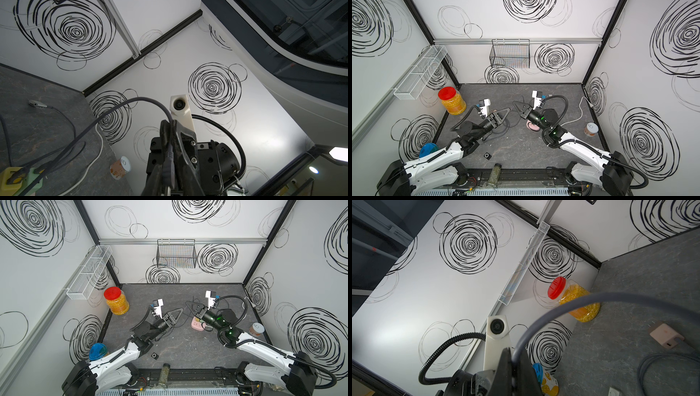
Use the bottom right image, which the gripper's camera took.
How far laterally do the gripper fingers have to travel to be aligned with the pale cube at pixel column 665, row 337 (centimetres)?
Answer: Right: 34.5 cm
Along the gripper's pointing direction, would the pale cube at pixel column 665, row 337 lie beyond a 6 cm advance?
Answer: Yes
